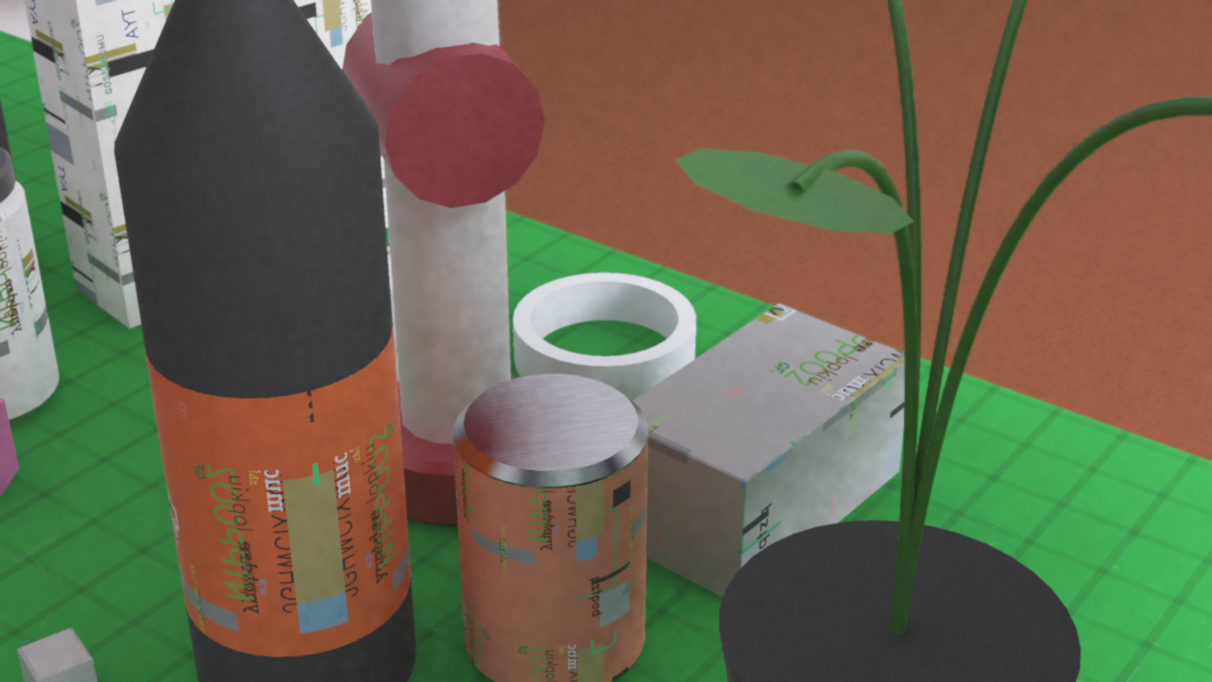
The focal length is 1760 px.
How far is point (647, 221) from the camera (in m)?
2.452
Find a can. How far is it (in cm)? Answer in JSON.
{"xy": [552, 530], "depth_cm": 64.6}
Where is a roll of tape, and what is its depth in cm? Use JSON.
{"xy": [605, 305], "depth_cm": 94.0}
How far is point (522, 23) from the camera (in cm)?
309.9
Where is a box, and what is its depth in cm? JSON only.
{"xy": [767, 441], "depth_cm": 73.2}
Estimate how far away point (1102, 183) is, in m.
2.556
